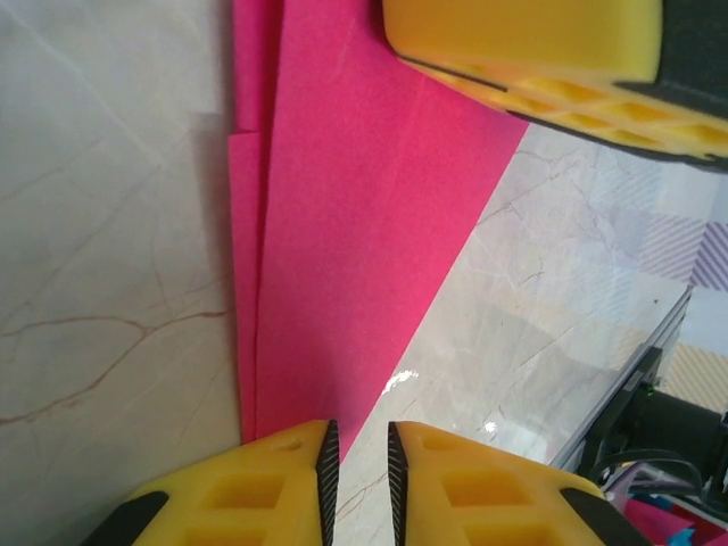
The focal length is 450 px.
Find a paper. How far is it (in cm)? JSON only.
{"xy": [388, 164], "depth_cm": 8.4}
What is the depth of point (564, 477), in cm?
6.6
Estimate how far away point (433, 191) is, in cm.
9.8
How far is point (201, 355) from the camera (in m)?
0.068
